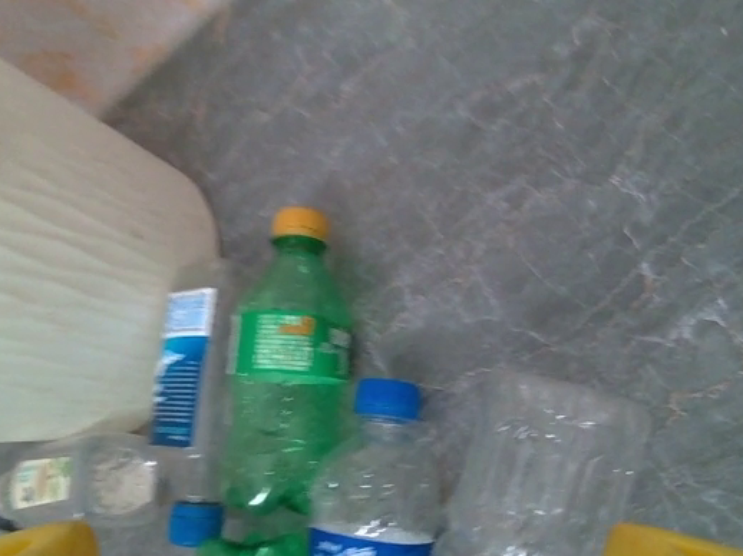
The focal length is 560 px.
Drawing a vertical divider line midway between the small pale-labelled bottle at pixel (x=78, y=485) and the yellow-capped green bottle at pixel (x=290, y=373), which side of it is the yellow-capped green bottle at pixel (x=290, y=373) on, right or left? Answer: right
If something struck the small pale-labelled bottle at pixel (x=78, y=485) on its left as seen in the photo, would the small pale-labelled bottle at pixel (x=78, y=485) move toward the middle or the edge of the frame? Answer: the middle
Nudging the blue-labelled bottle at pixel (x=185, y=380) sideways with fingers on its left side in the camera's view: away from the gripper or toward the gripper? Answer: toward the gripper
